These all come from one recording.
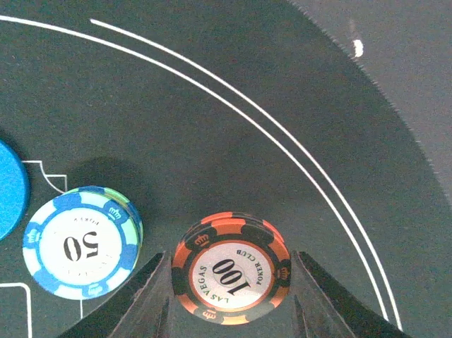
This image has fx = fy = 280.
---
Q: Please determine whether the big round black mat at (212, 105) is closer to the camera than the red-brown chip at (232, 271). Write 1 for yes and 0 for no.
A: 0
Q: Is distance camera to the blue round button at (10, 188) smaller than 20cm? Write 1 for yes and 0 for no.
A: 1
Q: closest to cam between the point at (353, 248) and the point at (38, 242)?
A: point at (38, 242)
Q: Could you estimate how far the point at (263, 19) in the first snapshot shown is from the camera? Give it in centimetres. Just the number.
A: 11.9
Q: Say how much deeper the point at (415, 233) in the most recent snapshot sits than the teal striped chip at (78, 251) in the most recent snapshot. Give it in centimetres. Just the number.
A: 3.4
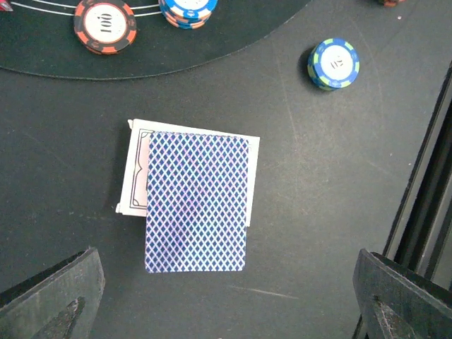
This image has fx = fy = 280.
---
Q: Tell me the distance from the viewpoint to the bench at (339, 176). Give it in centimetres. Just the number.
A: 23.3
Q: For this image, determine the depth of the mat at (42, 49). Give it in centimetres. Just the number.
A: 18.9
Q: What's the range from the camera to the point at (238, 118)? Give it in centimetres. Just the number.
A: 21.7
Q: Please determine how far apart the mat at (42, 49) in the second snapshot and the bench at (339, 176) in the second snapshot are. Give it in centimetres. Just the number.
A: 24.4
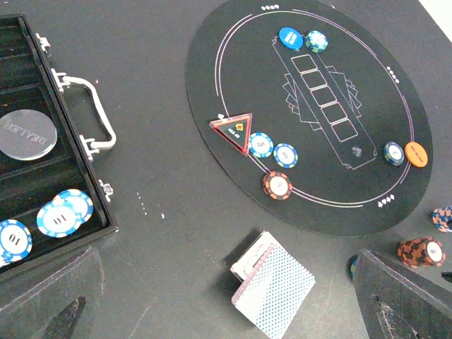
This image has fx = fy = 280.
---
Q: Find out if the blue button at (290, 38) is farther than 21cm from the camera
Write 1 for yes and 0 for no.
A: 1
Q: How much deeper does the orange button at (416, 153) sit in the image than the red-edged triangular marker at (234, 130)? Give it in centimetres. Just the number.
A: 9.7
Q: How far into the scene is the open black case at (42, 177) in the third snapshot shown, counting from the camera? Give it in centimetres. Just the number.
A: 30.2
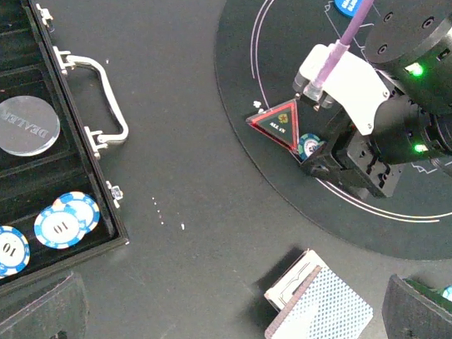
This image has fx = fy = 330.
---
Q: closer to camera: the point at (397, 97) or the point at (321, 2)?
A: point at (397, 97)
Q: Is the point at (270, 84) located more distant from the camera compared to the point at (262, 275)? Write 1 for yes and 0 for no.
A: 1
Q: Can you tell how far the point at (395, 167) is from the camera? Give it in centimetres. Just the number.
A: 29.4
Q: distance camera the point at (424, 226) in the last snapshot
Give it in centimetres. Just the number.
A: 37.6
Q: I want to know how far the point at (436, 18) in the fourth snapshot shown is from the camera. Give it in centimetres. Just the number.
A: 16.6
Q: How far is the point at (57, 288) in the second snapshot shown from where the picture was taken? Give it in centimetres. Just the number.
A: 7.2
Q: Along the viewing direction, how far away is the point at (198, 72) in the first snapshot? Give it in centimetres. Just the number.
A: 11.6
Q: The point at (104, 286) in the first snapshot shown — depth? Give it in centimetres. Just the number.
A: 10.3
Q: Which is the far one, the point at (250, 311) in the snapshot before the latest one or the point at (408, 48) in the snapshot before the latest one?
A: point at (408, 48) in the snapshot before the latest one
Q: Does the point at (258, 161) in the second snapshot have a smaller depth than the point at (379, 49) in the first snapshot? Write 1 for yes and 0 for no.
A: 0
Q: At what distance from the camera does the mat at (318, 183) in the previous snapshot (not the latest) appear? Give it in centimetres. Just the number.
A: 42.0
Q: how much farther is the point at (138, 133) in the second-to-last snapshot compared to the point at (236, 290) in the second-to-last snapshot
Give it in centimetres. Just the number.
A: 5.8
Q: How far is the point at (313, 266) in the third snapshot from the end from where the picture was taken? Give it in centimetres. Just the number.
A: 22.8
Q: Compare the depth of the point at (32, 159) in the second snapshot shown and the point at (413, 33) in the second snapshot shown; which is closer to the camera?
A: point at (32, 159) in the second snapshot shown
